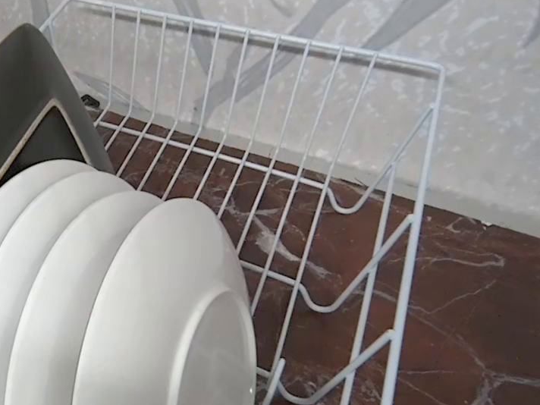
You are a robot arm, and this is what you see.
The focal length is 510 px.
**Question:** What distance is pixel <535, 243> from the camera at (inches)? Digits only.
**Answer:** 21.6

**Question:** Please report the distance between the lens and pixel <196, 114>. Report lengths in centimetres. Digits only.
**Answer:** 59.9

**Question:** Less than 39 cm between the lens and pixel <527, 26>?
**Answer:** No.

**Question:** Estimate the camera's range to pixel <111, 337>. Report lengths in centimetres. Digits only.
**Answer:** 20.2

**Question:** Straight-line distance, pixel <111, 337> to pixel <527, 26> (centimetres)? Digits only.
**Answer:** 41.9

